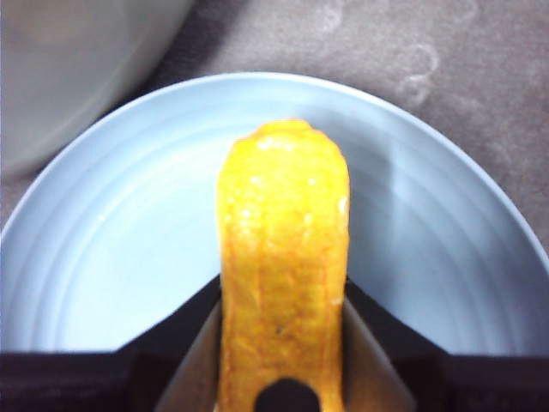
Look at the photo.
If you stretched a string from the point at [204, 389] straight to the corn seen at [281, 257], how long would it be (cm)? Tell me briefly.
Just about 3.9 cm.

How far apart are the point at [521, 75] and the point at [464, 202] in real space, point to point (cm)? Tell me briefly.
Around 5.5 cm, point to point.

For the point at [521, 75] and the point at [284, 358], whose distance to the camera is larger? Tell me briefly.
The point at [521, 75] lies farther out.

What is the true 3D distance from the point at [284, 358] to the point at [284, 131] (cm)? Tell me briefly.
Around 5.9 cm, point to point.

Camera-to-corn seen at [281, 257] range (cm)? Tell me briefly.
Looks like 9.6 cm.

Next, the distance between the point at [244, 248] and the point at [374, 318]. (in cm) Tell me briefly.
Straight line: 3.7 cm.

